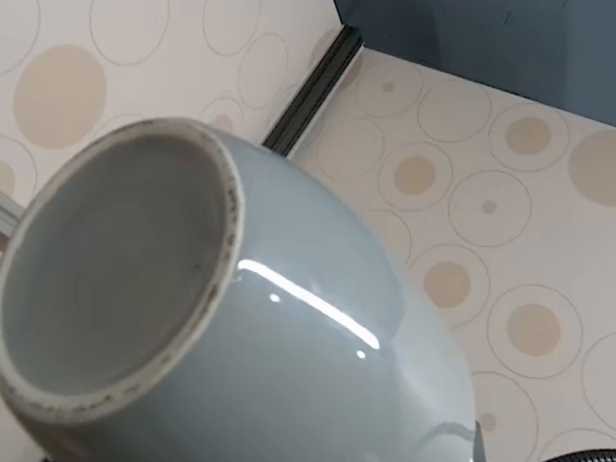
the point at (439, 282) z distance from camera: 80.4 cm
depth of the point at (378, 159): 90.6 cm
the point at (100, 161) vs the point at (594, 218) nearer: The point at (100, 161)
3D dist the point at (100, 161) to the point at (594, 218): 75.5 cm
estimated depth of the point at (434, 252): 82.2 cm
depth to the point at (513, 350): 74.4 cm
straight-line distance the point at (513, 350) to the point at (434, 252): 14.8 cm
the point at (267, 65) distance to camera: 89.6 cm
